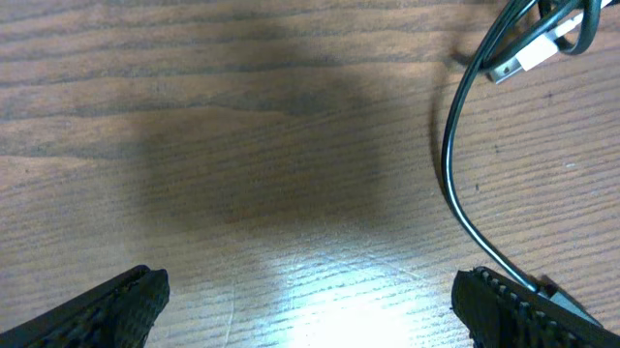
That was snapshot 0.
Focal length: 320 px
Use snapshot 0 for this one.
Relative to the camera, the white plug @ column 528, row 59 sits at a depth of 13.8 cm.
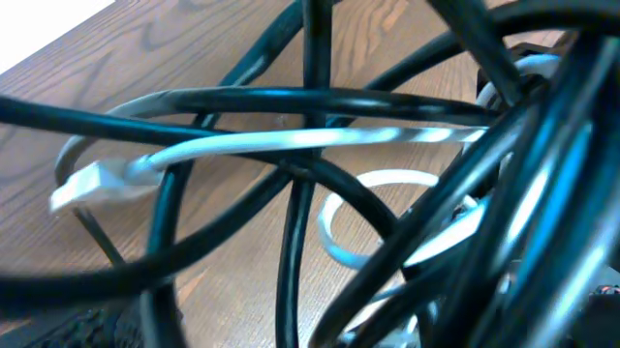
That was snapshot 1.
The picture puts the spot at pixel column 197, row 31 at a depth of 46.5 cm.
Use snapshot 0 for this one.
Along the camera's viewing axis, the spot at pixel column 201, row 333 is 14.0 cm out.
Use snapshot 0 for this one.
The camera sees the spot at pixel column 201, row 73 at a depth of 14.4 cm.
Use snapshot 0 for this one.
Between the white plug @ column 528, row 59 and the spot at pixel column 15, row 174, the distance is 23.2 cm.
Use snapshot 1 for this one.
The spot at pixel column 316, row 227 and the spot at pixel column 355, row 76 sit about 24.9 cm from each other.
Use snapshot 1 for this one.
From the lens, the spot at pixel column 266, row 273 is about 35.3 cm away.
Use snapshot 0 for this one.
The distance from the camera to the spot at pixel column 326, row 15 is 14.9 cm.
